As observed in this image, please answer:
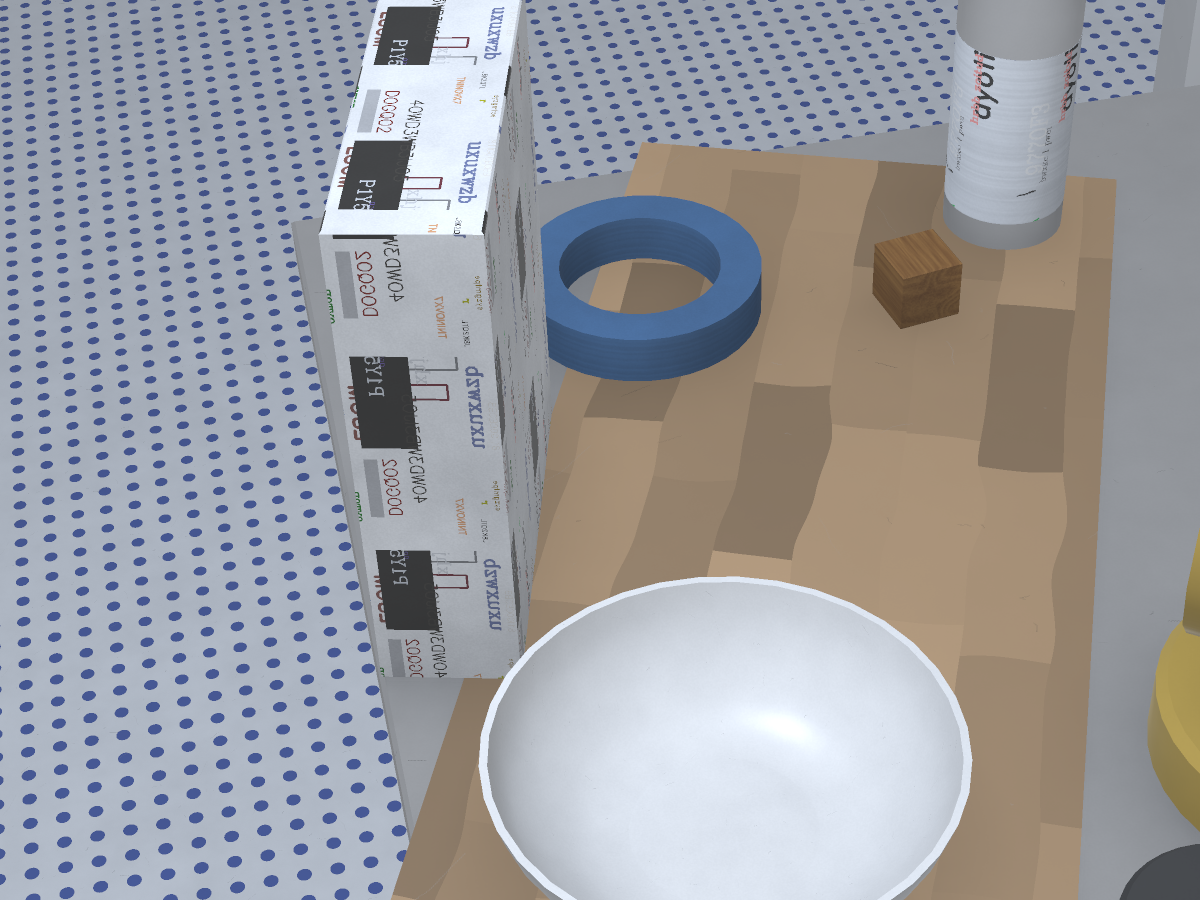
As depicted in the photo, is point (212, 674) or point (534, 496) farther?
point (212, 674)

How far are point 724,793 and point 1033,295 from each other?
345 millimetres

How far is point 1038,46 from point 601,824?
0.426 metres

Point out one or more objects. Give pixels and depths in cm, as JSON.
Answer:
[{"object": "box", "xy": [442, 332], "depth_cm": 80.5}, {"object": "cube", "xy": [917, 278], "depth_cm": 106.2}]

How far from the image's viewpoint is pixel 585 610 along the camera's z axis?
876 mm

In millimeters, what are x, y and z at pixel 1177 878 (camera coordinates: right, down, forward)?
(165, 122, 661)

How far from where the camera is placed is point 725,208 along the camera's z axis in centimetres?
115.9

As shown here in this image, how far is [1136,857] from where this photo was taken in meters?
0.841

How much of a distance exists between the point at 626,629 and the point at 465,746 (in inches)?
3.04

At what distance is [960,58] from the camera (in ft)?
3.533

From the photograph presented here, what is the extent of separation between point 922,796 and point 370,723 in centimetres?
127.2

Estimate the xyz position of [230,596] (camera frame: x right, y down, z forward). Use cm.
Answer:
(-35.0, 13.9, 218.9)

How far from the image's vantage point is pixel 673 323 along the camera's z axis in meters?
1.050

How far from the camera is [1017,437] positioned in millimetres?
1018

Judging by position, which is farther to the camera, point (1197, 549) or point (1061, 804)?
point (1061, 804)

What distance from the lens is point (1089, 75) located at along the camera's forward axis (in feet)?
9.278

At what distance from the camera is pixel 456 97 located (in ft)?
2.760

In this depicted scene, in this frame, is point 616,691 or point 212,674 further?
point 212,674
